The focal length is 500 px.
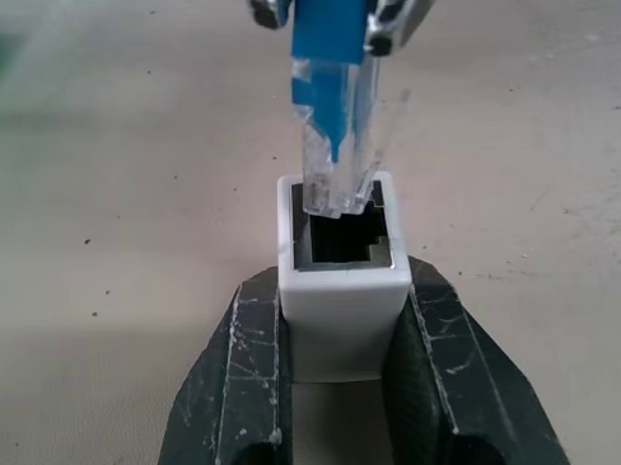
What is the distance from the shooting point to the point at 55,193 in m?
0.117

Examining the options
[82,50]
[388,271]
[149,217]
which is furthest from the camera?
[82,50]

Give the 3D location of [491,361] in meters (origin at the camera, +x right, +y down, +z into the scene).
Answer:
(0.024, 0.017, 0.066)

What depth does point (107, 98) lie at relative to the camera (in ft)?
0.452

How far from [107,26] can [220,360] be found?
0.135 m

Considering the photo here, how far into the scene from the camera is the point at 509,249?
4.24 inches

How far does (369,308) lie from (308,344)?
0.043ft

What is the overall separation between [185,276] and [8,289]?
38 millimetres

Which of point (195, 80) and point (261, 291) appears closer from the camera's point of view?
point (261, 291)

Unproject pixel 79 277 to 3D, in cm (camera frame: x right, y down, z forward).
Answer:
(-4.9, 1.0, 10.3)

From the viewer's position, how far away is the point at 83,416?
0.087 meters

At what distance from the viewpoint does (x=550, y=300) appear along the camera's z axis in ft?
0.330

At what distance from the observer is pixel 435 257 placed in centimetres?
10.6

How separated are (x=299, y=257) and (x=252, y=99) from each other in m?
0.072

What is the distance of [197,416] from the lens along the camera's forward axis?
6.0cm

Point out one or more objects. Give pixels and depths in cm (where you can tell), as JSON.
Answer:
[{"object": "clear plug", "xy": [336, 160]}, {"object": "white coupler", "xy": [342, 306], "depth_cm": 7.4}]

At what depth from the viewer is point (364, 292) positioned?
72 millimetres

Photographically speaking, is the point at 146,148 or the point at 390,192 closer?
the point at 390,192
